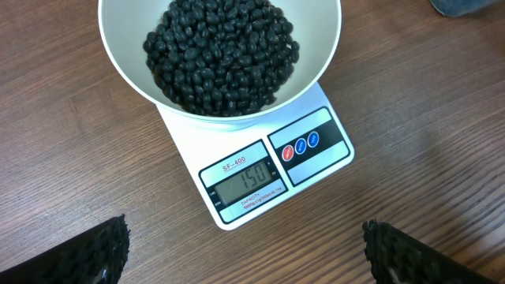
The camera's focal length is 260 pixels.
Could you tell me the side and height adjustment to line the gripper up with the white bowl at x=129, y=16? Give it in mm.
=> Left 98 millimetres / up 73 millimetres
Robot, how far forward along the tool axis is the white scale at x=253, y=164 from your fingertips? Give it in mm.
=> 138 millimetres
how far ahead of the gripper tips is the white bowl along its axis
Give it in mm.
=> 153 millimetres
